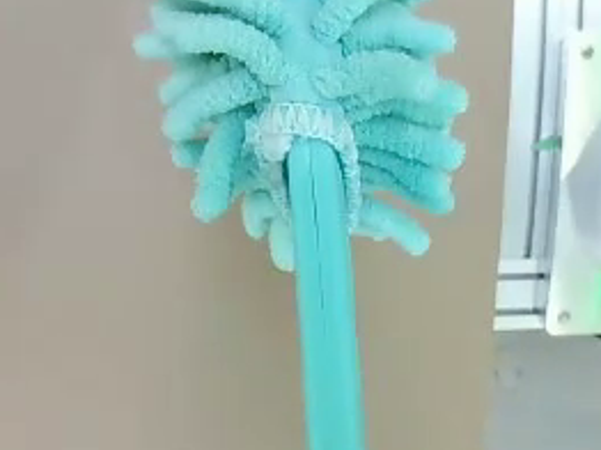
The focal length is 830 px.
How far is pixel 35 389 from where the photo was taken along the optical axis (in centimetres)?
46.9

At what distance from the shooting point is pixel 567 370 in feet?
4.83

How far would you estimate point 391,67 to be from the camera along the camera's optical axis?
153 millimetres

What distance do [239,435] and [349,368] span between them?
37.4cm

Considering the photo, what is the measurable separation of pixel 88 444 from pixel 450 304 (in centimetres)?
23.5

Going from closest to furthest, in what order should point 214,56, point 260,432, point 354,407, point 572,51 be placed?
1. point 354,407
2. point 214,56
3. point 260,432
4. point 572,51

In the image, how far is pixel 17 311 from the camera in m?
0.46

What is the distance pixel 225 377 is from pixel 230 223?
0.09m

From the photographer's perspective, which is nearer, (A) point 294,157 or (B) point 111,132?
(A) point 294,157

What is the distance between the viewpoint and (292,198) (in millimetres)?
146

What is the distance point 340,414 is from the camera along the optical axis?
133 millimetres

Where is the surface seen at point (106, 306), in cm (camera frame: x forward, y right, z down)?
(46.3, -11.0, 4.5)

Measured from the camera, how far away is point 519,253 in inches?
25.15

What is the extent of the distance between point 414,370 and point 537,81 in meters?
0.25

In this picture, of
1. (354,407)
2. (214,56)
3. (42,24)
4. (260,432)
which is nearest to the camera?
(354,407)

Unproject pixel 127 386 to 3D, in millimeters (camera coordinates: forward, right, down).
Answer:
(476, -102, 93)

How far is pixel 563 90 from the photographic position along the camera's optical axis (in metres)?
0.61

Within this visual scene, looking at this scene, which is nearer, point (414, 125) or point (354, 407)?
point (354, 407)

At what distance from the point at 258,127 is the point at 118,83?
0.31 m

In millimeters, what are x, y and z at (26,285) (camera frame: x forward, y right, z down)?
(455, -155, 32)

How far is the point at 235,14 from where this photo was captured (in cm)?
15.5

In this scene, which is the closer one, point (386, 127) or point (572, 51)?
point (386, 127)

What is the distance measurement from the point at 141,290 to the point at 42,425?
0.11m
